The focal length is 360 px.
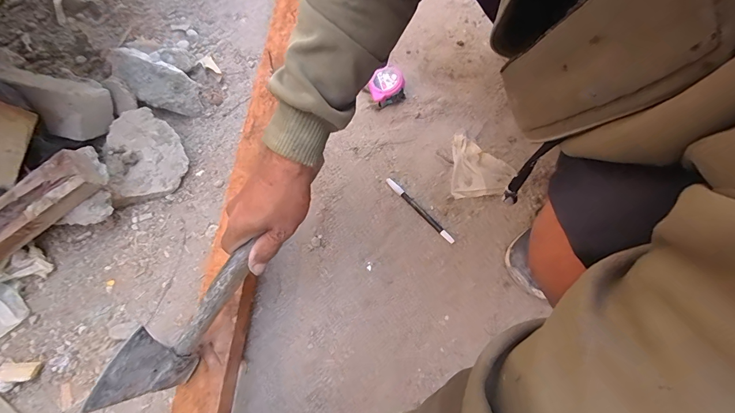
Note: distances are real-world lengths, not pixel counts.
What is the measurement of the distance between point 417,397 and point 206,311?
271 millimetres

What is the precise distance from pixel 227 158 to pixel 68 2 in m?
0.561

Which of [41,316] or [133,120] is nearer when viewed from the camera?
[41,316]

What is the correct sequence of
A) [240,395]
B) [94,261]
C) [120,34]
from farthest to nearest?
[120,34], [94,261], [240,395]

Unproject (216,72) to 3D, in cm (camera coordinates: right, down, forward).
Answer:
(-28.8, -25.4, 68.3)

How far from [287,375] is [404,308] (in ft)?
0.580

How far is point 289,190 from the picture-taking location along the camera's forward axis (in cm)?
37.0

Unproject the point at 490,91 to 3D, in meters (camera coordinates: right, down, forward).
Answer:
(0.233, -0.217, 0.677)

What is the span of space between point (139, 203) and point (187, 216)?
86mm

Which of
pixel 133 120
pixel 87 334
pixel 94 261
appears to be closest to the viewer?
pixel 87 334

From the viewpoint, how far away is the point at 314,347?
1.555 ft

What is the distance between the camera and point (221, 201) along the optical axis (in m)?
0.579

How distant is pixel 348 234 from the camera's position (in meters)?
0.553

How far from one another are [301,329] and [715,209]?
0.463 meters

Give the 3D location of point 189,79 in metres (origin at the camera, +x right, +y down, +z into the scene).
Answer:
(-0.314, -0.223, 0.632)

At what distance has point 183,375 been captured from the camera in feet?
1.282

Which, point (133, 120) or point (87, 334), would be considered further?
point (133, 120)

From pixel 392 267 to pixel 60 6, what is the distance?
3.024 ft

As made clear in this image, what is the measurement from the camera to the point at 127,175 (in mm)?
573

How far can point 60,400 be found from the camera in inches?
18.21

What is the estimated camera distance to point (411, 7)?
0.365 meters

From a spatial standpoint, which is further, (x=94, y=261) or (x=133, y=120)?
(x=133, y=120)

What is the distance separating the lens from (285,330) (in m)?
0.489
